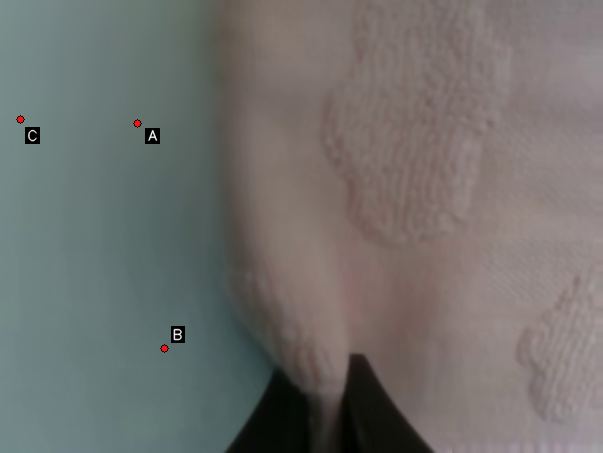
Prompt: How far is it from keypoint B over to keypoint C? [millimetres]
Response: That's roughly 51 millimetres.

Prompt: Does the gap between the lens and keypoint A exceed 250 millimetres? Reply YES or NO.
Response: NO.

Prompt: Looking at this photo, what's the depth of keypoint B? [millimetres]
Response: It's roughly 117 millimetres from the lens.

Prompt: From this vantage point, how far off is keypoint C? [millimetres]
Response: Looks like 103 millimetres.

